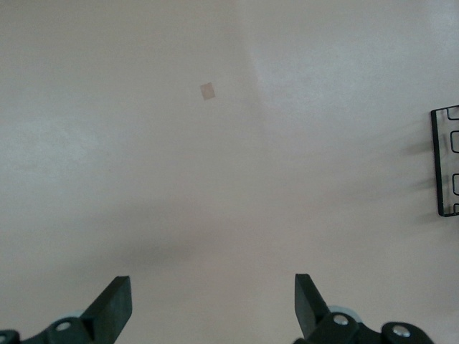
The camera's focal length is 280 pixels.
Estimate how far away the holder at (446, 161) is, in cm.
58.6
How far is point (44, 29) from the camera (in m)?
0.53
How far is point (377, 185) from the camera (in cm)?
57.9
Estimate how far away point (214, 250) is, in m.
0.59
